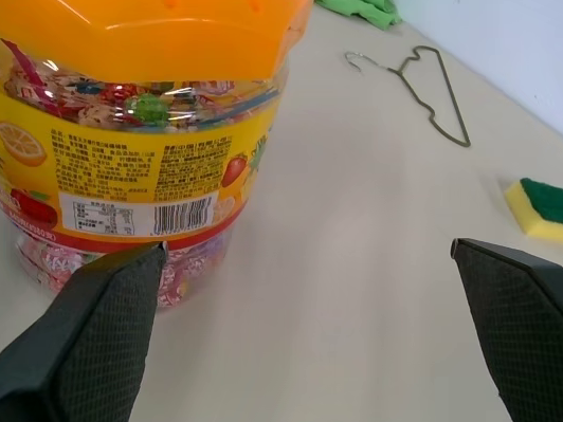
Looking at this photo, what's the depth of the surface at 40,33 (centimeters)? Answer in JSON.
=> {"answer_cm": 9.5}
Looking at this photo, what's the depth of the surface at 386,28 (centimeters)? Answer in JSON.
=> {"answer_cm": 65.2}
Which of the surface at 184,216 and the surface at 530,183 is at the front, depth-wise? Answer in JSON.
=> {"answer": "surface at 184,216"}
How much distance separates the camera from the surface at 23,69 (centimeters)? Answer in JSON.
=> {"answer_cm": 10.7}
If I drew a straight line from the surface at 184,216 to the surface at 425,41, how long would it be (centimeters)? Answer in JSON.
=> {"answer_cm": 63.6}
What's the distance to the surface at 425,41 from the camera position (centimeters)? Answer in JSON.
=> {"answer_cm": 66.2}
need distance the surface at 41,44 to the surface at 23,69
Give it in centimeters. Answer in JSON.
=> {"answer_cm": 1.4}
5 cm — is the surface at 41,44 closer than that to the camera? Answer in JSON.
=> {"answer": false}
